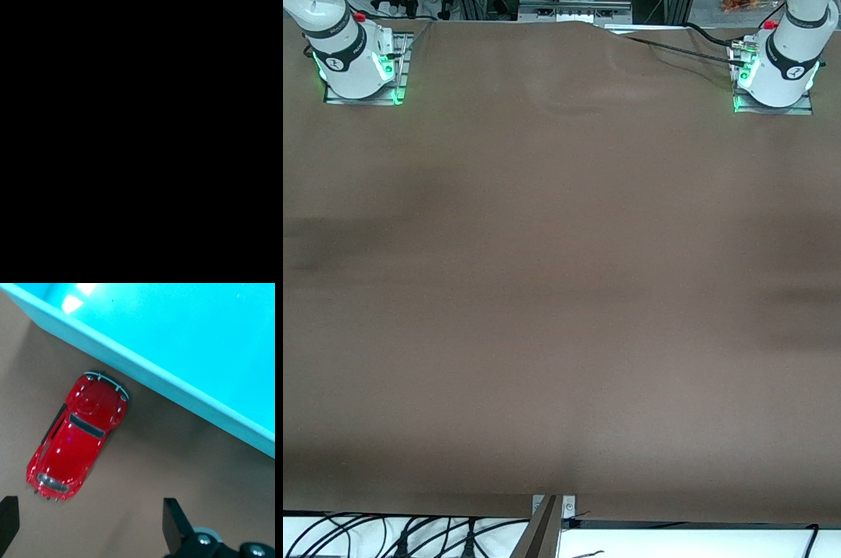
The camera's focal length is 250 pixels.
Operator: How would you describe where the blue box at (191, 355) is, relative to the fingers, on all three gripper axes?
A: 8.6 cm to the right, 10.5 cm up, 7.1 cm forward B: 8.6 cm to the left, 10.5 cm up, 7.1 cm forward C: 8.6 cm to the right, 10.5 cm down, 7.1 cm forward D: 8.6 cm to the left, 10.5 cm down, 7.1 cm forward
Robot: A
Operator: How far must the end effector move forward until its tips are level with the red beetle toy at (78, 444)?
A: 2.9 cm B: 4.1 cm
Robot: A
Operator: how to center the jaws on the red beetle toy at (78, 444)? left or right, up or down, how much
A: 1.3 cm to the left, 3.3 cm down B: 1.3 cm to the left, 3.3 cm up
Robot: B
